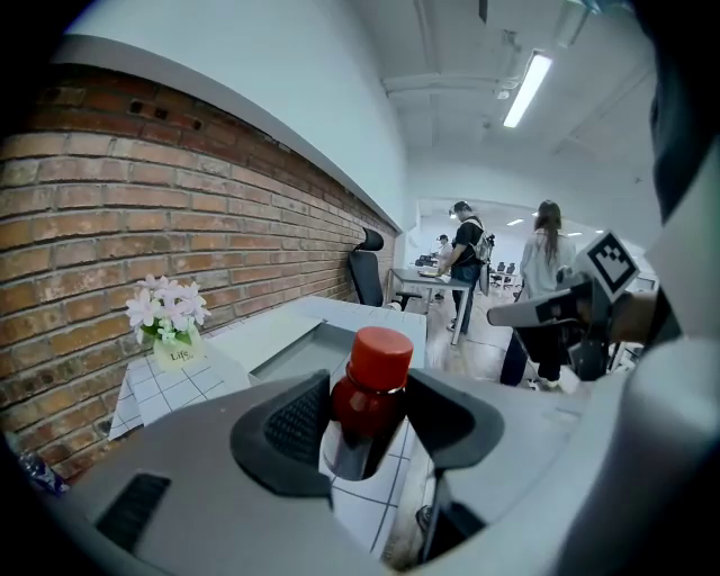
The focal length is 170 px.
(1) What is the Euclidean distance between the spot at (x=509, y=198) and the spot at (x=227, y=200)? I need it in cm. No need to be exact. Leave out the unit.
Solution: 371
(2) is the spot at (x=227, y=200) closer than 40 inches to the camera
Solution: yep
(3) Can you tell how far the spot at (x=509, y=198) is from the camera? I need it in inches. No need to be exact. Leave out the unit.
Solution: 87
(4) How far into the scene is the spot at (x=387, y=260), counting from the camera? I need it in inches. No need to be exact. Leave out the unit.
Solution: 103
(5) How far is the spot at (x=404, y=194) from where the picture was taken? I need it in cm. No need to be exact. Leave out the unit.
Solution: 262
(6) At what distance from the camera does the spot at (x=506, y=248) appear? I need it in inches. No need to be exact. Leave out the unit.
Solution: 157
